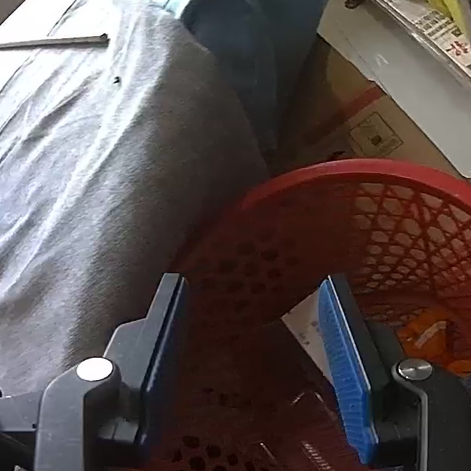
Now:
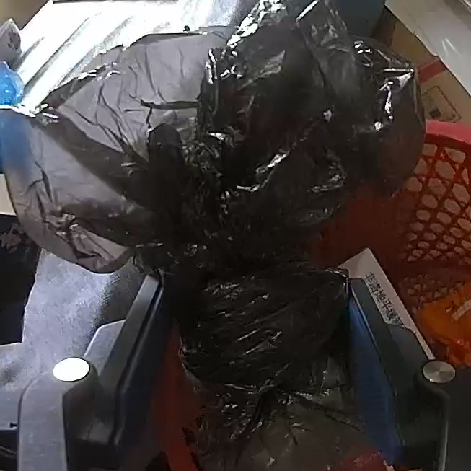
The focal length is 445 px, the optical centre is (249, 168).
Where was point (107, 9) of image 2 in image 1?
[37, 58]
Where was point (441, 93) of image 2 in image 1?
[380, 118]
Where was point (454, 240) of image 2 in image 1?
[409, 269]
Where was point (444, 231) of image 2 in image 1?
[398, 262]
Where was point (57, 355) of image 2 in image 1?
hidden
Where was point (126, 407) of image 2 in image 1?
on the gripper
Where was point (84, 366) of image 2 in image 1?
on the gripper
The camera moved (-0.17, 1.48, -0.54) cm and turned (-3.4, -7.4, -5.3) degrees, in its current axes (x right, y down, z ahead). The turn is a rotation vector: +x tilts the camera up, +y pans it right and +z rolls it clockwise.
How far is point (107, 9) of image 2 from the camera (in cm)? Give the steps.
Match in image 1: (37, 58)
Lens distortion: too large to triangulate
Depth by eye ≈ 49.3 cm
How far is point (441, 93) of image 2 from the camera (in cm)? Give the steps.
Match in image 1: (380, 118)
Lens distortion: too large to triangulate
Depth by eye ≈ 38.4 cm
